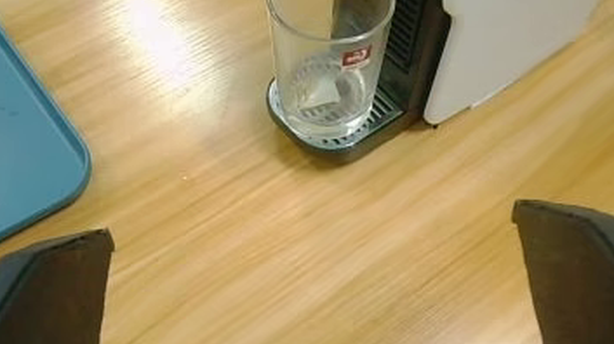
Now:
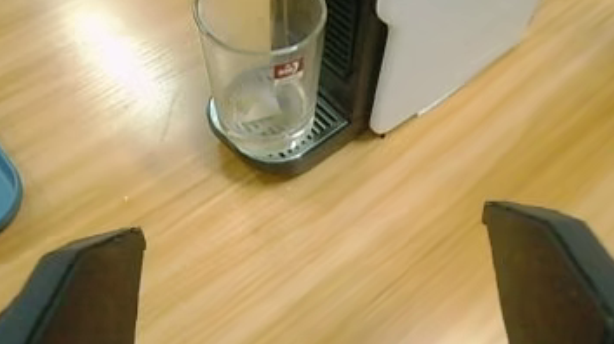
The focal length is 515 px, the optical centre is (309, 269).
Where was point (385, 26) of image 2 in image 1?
[449, 18]
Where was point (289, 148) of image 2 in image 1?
[344, 135]
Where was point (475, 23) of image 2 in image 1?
[536, 17]
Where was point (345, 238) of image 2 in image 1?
[395, 226]
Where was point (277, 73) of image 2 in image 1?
[346, 60]
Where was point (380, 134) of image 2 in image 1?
[433, 125]
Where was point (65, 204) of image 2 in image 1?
[129, 181]
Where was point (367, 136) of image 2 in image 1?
[420, 126]
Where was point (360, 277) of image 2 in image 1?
[409, 264]
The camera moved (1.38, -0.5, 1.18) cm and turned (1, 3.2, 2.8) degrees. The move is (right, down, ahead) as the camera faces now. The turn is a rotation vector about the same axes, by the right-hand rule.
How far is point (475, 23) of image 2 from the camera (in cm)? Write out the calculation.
In image 1: (536, 17)
Lens distortion: small
Without the rotation = (536, 17) rotated by (-1, -3.2, -2.8) degrees = (489, 24)
Parallax in x = 489 - 475 = 14 px
Pixels from centre = 489 - 309 = 180 px
Depth = (focal length * move right - pixels from centre * move ahead) / parallax = (515 * 1.38 - 180 * 1.18) / 14 = (710.7 - 212.4) / 14 = 498.3 / 14 = 35.6 cm
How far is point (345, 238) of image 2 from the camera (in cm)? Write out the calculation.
In image 1: (395, 226)
Lens distortion: small
Without the rotation = (395, 226) rotated by (-1, -3.2, -2.8) degrees = (364, 232)
Parallax in x = 364 - 345 = 19 px
Pixels from centre = 364 - 309 = 55 px
Depth = (focal length * move right - pixels from centre * move ahead) / parallax = (515 * 1.38 - 55 * 1.18) / 19 = (710.7 - 64.9) / 19 = 645.8 / 19 = 34.0 cm
